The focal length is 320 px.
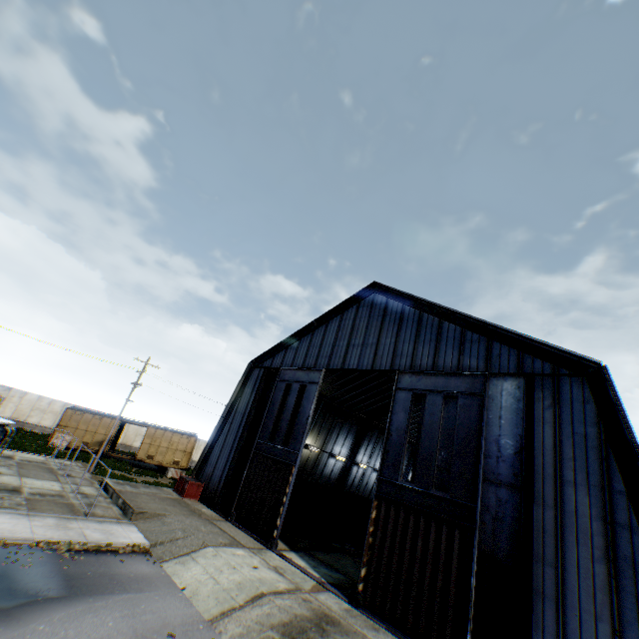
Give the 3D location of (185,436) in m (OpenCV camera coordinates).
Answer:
(-14.49, 12.66, 34.47)

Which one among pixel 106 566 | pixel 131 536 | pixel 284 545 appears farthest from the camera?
pixel 284 545

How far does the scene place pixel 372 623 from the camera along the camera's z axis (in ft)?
40.5

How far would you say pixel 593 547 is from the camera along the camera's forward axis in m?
10.0

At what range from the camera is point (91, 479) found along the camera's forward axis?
22.4 meters

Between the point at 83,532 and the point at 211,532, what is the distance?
599cm

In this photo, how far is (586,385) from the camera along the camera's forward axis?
12.0m

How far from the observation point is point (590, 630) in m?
9.30

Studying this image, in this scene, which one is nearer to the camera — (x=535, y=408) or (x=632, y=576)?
(x=632, y=576)

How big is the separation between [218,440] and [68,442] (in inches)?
638

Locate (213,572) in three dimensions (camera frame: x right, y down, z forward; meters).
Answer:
(-4.39, 10.46, 13.20)

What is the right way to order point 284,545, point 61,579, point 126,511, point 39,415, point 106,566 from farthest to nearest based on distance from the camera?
point 39,415 > point 284,545 > point 126,511 > point 106,566 > point 61,579

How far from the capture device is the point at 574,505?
1073 centimetres

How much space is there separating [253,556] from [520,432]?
13.6 meters

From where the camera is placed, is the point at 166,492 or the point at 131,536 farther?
the point at 166,492

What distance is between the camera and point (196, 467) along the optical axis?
25766mm

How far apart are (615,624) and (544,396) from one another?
22.0ft

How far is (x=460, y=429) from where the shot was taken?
14055mm

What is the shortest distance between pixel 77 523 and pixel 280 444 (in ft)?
34.9

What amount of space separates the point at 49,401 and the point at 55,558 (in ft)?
100

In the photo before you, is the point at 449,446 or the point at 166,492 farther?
the point at 166,492

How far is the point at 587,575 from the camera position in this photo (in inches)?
387

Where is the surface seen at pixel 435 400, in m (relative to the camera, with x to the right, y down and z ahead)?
(5.61, 3.93, 15.42)
